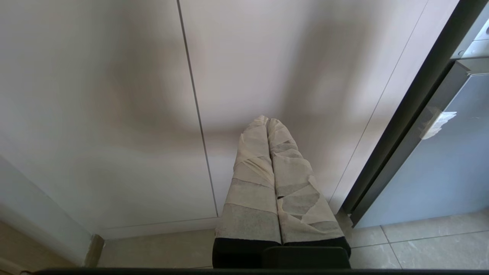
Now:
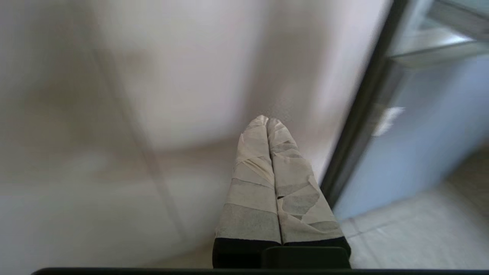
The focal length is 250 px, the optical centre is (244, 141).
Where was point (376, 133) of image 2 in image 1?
[423, 137]
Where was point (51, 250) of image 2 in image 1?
[105, 201]
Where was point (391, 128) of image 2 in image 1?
[439, 133]
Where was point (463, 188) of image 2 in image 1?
out of view
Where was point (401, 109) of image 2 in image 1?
[452, 114]
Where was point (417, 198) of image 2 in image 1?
[460, 218]
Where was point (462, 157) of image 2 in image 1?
out of view
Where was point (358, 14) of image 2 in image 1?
[423, 11]
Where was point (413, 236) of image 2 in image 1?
[449, 257]
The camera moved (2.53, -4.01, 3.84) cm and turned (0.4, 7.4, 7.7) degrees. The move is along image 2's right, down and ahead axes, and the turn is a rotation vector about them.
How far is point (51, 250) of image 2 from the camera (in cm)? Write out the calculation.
Same point in image 1: (105, 201)
Lens distortion: small
Corrected for the turn = (105, 201) rotated by (-0.4, -7.4, -7.7) degrees = (70, 230)
Parallax in y = 230 - 250 = -20 px
Pixels from centre = 230 - 141 = 89 px
Depth = (focal length · move down - pixels from centre · move ahead) / parallax = (250 · (-4.01) - 89 · 3.84) / (-20) = (-1002.5 - 341.76) / (-20) = -1344.26 / (-20) = 67.2 cm
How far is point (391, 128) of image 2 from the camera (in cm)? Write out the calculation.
Same point in image 1: (439, 133)
Lens distortion: small
Corrected for the turn = (439, 133) rotated by (-0.4, -7.4, -7.7) degrees = (389, 114)
Parallax in y = 114 - 128 = -14 px
Pixels from centre = 114 - 141 = -27 px
Depth = (focal length · move down - pixels from centre · move ahead) / parallax = (250 · (-4.01) - (-27) · 3.84) / (-14) = (-1002.5 - (-103.68)) / (-14) = -898.82 / (-14) = 64.2 cm
